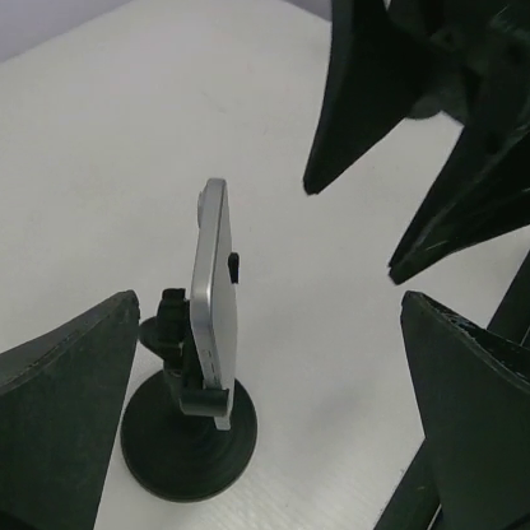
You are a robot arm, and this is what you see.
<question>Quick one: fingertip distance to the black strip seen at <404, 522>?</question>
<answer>~334 millimeters</answer>
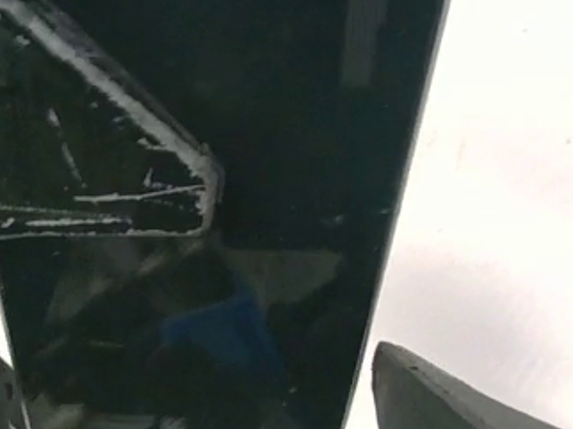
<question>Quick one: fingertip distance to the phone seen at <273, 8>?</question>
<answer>~77 millimeters</answer>
